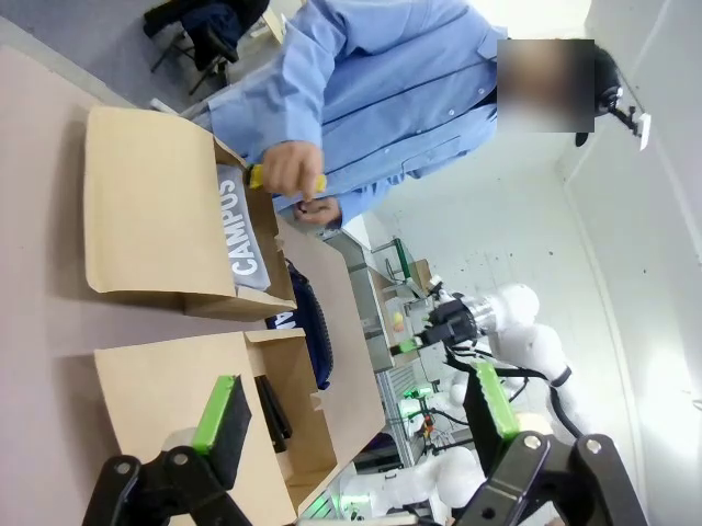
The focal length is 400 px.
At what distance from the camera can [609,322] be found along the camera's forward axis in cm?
306.6

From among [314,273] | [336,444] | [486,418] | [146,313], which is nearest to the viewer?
[486,418]

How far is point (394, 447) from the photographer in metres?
2.127

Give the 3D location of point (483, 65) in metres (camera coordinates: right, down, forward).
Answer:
(0.247, -0.380, 0.648)

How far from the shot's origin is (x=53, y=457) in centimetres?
23.8

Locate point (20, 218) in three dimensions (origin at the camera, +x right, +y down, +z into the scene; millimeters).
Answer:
(-304, -46, 274)

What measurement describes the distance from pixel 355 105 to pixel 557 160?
3.428m

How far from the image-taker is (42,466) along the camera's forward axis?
0.223 m

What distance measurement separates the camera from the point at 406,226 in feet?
12.407

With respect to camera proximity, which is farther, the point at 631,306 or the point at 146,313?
the point at 631,306

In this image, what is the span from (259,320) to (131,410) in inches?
14.76

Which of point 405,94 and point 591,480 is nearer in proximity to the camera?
point 591,480

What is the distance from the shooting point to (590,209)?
3097 millimetres

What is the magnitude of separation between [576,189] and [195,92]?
3291mm

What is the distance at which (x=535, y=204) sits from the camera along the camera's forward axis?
137.37 inches

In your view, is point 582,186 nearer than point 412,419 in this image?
No

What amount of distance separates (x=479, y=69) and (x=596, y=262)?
329.5 cm

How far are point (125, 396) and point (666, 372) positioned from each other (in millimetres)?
3399

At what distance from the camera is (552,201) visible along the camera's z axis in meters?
3.453

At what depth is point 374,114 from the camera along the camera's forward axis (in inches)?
27.70

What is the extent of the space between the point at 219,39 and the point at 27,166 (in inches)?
74.96

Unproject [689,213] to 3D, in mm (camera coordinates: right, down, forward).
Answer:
(2081, -343, 1790)

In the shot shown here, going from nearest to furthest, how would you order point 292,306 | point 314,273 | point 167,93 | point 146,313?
point 146,313, point 292,306, point 314,273, point 167,93
